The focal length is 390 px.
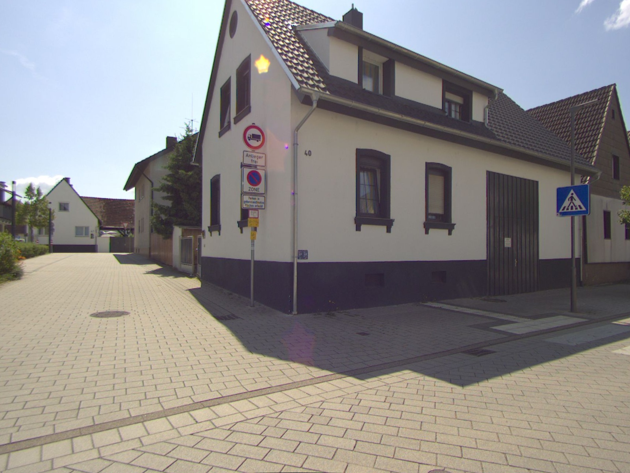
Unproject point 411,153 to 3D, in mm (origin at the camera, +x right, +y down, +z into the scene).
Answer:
(2670, -2201, 10913)

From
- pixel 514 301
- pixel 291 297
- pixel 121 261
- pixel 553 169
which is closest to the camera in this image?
pixel 291 297

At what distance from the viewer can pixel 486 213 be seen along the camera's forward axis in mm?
13048

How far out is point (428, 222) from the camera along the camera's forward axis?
11123mm

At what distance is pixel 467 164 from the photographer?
492 inches

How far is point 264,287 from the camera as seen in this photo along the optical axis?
928cm

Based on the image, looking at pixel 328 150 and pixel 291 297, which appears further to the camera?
pixel 328 150

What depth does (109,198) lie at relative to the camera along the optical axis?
2678 inches

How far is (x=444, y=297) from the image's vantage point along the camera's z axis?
1172 centimetres

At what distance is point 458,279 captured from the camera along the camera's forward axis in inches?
476

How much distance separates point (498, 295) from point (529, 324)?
483cm

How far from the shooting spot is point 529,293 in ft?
44.6

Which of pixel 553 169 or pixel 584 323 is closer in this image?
pixel 584 323

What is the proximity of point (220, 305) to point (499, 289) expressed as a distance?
369 inches

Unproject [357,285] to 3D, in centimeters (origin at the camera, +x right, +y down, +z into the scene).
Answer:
(103, 115, 959)

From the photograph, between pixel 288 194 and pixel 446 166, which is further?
pixel 446 166

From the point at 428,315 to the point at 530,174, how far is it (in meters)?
9.09

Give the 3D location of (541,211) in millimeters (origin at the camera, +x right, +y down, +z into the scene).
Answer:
(8735, -906, 15338)

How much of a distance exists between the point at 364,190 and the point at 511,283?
275 inches

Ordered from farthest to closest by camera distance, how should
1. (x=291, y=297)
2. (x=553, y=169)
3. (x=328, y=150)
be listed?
(x=553, y=169) > (x=328, y=150) > (x=291, y=297)

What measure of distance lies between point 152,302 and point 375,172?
21.7ft

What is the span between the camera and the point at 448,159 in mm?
11860

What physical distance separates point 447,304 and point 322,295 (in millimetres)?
3727
